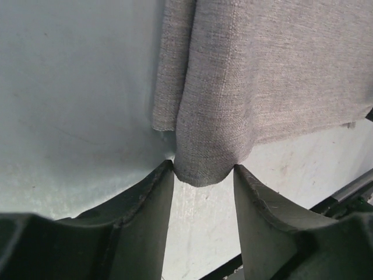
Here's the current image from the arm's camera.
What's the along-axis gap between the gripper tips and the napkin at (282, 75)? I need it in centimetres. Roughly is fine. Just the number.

6

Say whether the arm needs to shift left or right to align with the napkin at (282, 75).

right

